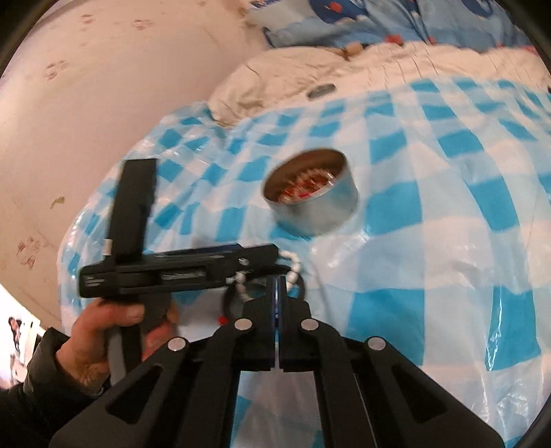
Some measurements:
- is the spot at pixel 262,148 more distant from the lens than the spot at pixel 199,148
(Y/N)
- N
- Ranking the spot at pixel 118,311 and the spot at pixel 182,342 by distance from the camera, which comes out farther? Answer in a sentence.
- My answer is the spot at pixel 118,311.
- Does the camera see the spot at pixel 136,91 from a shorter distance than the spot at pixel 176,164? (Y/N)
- N
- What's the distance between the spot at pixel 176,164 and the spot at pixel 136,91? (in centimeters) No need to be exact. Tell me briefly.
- Just about 60 centimetres.
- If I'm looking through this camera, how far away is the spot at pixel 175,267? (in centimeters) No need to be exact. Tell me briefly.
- Estimated at 12 centimetres.
